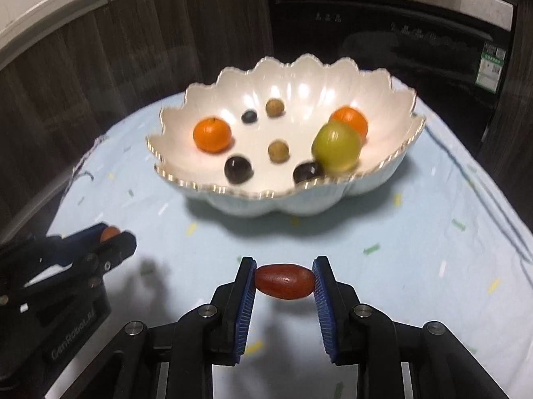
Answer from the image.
Operator: Reading the image line by line, starting at the top like a page of text, which of the brown fruit at 279,280 or the green fruit at 337,143 comes earlier?
Robot: the green fruit
Operator: If the green fruit at 337,143 and the brown fruit at 279,280 swapped places, would the green fruit at 337,143 look smaller to the camera afterward?
Robot: no
